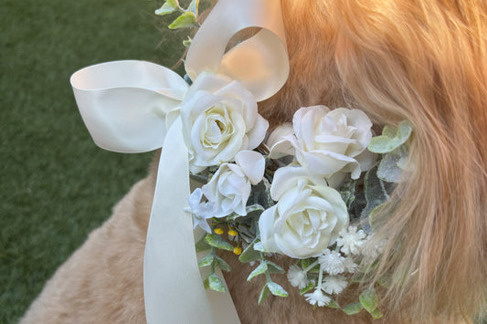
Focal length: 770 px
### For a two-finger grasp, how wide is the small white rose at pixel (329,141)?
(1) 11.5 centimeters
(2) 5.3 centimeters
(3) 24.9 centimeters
(2) 5.3 centimeters

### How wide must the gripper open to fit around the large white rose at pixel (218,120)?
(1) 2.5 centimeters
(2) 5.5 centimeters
(2) 5.5 centimeters

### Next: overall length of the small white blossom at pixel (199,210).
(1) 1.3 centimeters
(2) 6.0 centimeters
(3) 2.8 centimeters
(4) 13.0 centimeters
(3) 2.8 centimeters

